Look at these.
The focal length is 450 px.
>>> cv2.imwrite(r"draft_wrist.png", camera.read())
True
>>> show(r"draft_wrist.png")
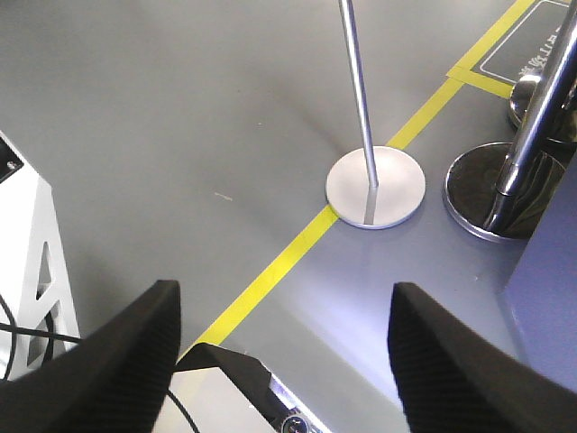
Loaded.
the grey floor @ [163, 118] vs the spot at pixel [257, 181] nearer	The spot at pixel [257, 181]
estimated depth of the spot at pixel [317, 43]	5.6 feet
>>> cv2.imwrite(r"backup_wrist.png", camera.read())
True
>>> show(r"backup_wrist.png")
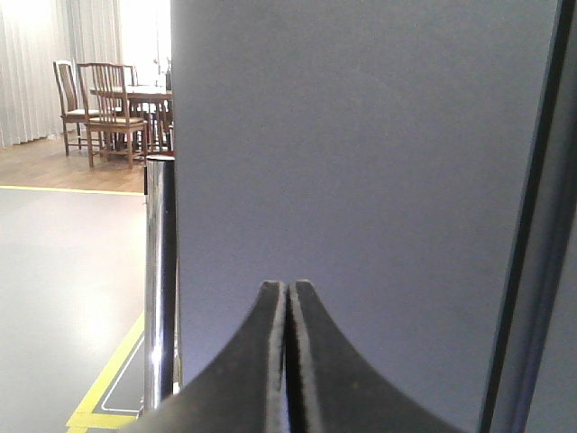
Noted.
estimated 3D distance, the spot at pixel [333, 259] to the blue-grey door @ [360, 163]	0.4 feet
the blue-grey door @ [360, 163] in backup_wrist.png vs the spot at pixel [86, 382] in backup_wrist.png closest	The blue-grey door @ [360, 163] in backup_wrist.png
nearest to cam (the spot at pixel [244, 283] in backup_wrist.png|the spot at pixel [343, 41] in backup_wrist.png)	The spot at pixel [343, 41] in backup_wrist.png
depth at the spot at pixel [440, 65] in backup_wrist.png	1.5 feet
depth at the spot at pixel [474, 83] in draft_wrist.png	4.6 feet
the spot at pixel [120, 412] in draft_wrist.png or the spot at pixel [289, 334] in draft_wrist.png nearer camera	The spot at pixel [120, 412] in draft_wrist.png
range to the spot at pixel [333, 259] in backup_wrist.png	1.7 feet
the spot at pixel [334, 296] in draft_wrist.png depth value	3.6 feet
